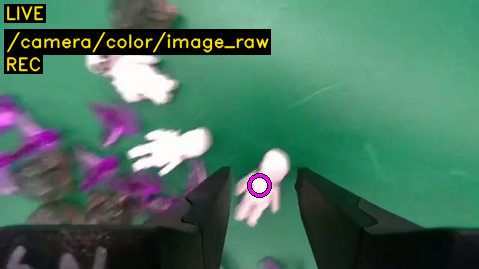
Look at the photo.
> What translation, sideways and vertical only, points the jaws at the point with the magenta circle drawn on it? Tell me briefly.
Translate 1 mm left and 5 mm down.
